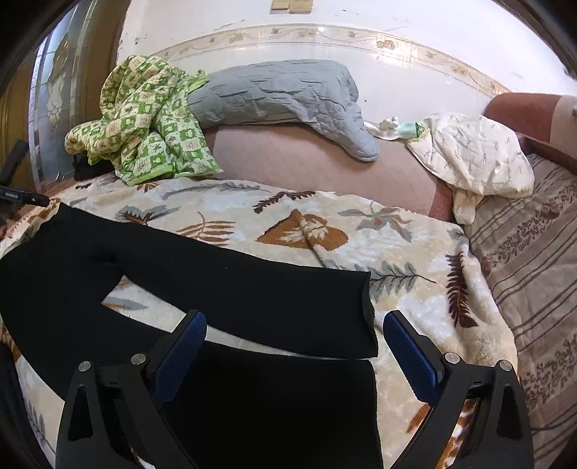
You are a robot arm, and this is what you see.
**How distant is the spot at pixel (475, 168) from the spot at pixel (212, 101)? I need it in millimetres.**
Roughly 706 mm

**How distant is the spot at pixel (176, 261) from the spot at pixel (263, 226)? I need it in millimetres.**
Roughly 162 mm

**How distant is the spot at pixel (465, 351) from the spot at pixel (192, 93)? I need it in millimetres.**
Roughly 862 mm

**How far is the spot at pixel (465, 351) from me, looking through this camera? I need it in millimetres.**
Roughly 160 mm

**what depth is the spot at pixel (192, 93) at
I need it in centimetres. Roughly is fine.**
Roughly 53 cm

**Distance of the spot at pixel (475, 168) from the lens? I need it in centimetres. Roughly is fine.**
Roughly 38 cm

